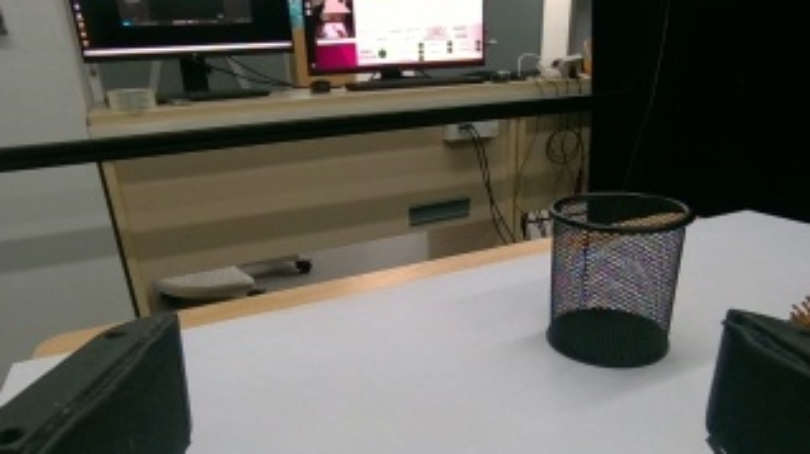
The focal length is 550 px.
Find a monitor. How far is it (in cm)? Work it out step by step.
Pixel: (387, 36)
Edge pixels: (305, 36), (483, 36)
Apparent size = 483 − 305 = 178 px
Real size ≈ 59.7 cm
Distance = focal length × real size ÷ apparent size = 550 × 59.7 ÷ 178 = 184.5 cm
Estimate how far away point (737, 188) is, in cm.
149.7
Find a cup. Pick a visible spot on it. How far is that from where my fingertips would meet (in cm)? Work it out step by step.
Where the fingertips would meet: at (437, 330), depth ≈ 11.2 cm
Cup: at (620, 229), depth ≈ 32.0 cm
Forward = object depth − fingertip depth = 32.0 − 11.2 = 20.8 cm
Right of the fingertips ≈ 12.7 cm
Down from the fingertips ≈ -4.7 cm
Distance = √(forward² + right² + down²) = √(20.8² + 12.7² + (-4.7)²) = 24.8 cm
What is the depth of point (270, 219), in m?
1.50
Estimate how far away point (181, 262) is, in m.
1.46
